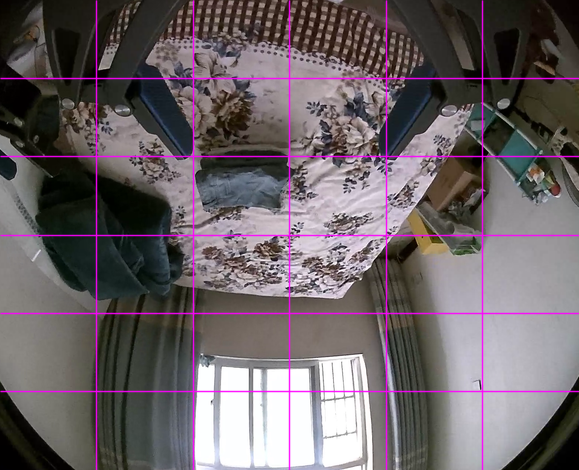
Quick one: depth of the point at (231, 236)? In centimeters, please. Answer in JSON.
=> {"result_cm": 112.5}
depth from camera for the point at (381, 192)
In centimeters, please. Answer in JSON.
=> {"result_cm": 92.4}
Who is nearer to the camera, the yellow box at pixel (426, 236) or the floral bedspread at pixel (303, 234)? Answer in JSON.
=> {"result": "floral bedspread"}
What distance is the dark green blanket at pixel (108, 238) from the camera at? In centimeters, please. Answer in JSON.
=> {"result_cm": 75.4}
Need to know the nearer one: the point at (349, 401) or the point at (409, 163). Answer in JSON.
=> {"result": "point at (409, 163)"}
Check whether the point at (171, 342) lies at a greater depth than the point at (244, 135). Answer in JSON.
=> {"result": true}
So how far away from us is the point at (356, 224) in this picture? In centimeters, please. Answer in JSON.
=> {"result_cm": 108.7}
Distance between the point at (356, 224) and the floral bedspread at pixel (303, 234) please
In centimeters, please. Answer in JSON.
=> {"result_cm": 26.9}
